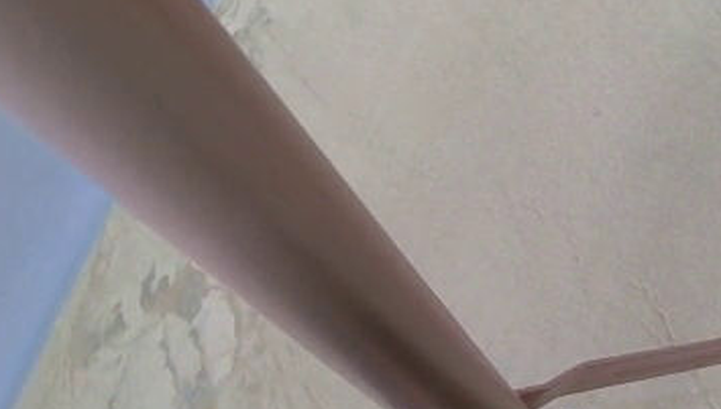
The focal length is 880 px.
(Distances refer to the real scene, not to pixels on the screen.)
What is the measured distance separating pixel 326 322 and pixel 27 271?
466mm

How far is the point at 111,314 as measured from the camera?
474mm

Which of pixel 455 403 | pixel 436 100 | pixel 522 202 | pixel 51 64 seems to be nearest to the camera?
pixel 51 64

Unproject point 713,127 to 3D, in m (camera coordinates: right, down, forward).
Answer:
(0.120, -0.027, 0.284)

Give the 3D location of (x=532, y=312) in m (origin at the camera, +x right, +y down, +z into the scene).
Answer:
(0.062, 0.039, 0.311)

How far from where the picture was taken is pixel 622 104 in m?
0.311

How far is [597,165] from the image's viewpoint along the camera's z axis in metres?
0.311

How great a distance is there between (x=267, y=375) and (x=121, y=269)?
4.94 inches

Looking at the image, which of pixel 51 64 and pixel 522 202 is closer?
pixel 51 64

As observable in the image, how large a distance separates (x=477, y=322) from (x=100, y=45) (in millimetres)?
273

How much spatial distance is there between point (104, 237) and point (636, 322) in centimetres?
30.8

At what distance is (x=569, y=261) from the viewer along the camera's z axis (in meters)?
0.307

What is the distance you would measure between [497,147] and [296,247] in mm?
269

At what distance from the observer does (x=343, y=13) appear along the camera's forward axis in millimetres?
425

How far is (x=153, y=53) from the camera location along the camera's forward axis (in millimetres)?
67

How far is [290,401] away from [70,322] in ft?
0.553

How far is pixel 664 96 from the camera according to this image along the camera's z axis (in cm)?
30.1

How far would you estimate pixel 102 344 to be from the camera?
470 millimetres

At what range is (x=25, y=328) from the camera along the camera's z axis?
520 millimetres

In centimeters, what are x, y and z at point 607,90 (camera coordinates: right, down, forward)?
(9.1, -4.3, 31.7)

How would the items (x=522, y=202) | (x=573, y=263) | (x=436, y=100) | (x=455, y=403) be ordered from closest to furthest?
(x=455, y=403) → (x=573, y=263) → (x=522, y=202) → (x=436, y=100)

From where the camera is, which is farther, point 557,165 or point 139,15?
point 557,165

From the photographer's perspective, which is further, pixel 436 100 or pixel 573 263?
pixel 436 100
